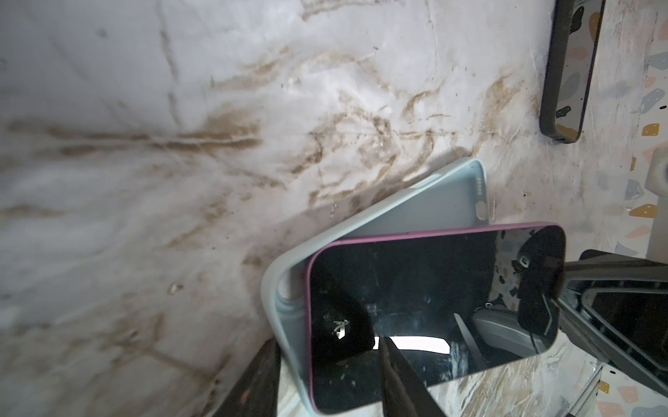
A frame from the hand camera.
- how do i move the hand so it points straight at the purple phone at (x=434, y=306), left/right and up/down
- right 5 cm, up 0 cm
- For a straight-on approach to the pale case at (x=434, y=202), what lateral and vertical repositioning does the gripper need first?
- right 6 cm, up 4 cm
- Is the pale case at (x=434, y=202) beyond where the jaws end up after a 10 cm advance along their pointing direction? True or false?
- false
